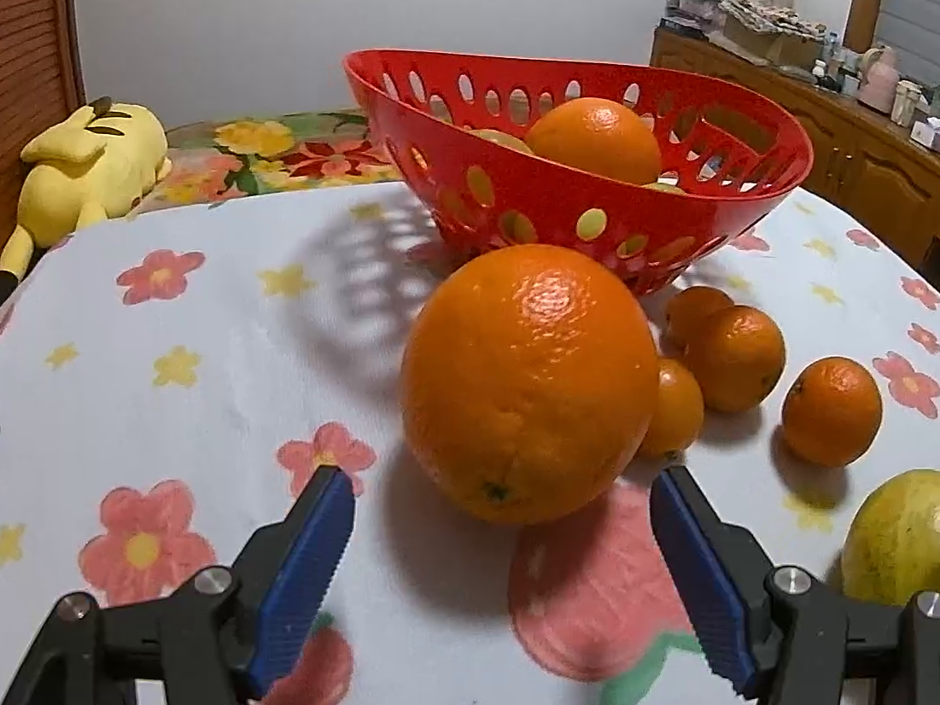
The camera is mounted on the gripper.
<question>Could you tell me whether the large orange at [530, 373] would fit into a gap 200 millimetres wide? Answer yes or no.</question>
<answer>Yes</answer>
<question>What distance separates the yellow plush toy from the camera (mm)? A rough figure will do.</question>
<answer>629 millimetres</answer>
